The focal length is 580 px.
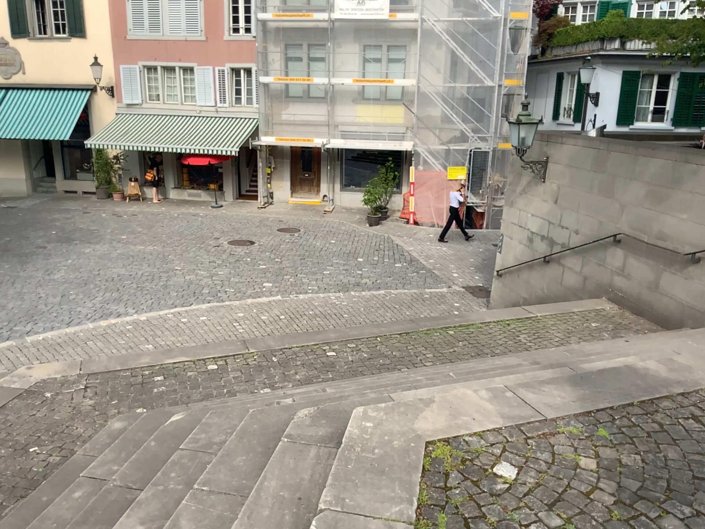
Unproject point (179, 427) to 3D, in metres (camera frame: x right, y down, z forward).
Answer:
(-1.02, 0.98, 3.52)

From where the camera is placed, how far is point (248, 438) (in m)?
2.99

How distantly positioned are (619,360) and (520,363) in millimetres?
565

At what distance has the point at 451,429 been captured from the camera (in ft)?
8.46

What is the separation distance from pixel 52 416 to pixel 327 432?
320 cm

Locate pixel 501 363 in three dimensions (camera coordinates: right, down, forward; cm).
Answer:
(94, 60, 354)

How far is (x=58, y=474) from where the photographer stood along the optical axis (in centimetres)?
369

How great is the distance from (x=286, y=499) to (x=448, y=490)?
25.3 inches

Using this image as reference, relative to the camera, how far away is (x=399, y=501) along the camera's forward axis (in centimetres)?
209

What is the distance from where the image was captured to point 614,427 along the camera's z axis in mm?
2654

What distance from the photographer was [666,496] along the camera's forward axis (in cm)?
220

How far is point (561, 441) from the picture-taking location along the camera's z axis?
8.34 ft

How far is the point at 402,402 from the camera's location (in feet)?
9.18

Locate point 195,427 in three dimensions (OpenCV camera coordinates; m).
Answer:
(-0.89, 0.95, 3.40)

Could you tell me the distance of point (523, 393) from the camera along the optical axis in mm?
2898
